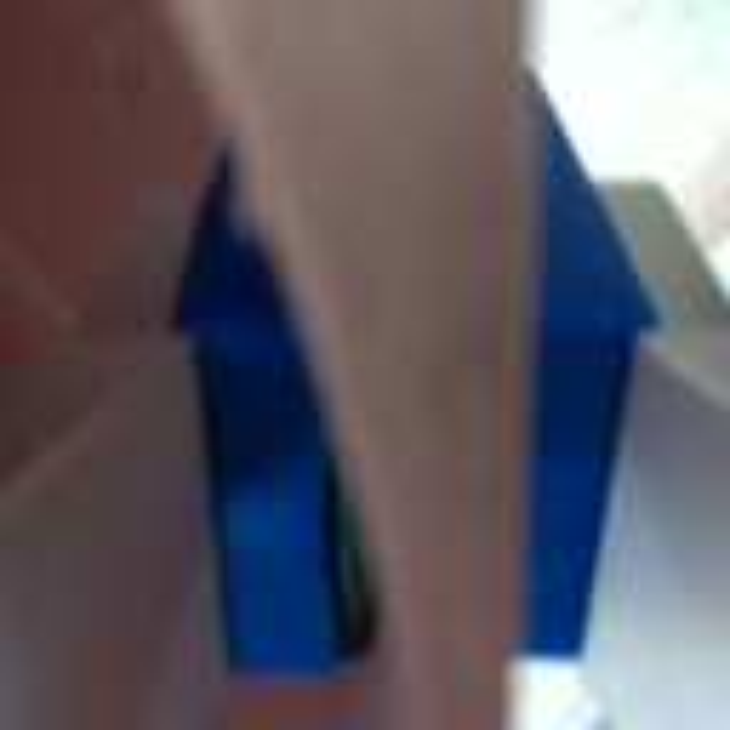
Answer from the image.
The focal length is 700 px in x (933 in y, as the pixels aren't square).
Q1. What's the range from the camera to pixel x=721, y=25? (in centimetres) No need to be exact.
A1. About 31cm.

Q2. How far is pixel x=658, y=122 located from pixel x=721, y=25? (in centimetres) No need to be exact.
A2. Around 4cm, point to point.

Q3. what is distance of pixel x=681, y=105 to the camera
(in centimetres) No need to be exact.
A3. I'd estimate 31cm.

Q4. Along the viewing direction, how far away is pixel x=692, y=31? (in centimetres) No need to be exact.
A4. Somewhere near 30cm.

Q5. So how far away from us is pixel x=658, y=122 in this picture? (in centimetres) No need to be exact.
A5. It's about 31cm away.

